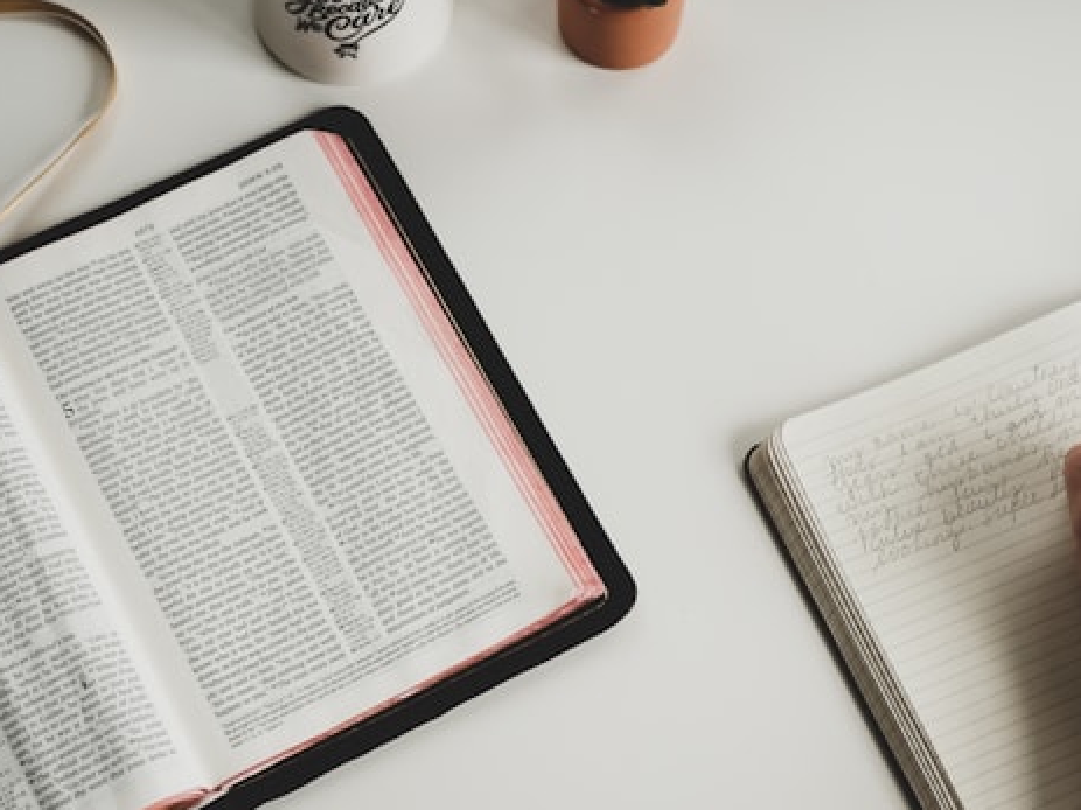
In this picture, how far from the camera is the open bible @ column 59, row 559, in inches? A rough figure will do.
It's about 22 in away.
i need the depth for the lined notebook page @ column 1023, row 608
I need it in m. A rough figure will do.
About 0.59 m.
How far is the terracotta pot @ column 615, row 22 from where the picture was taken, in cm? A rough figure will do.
It's roughly 63 cm from the lens.
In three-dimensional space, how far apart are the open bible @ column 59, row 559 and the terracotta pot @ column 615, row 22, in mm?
288 mm or so.
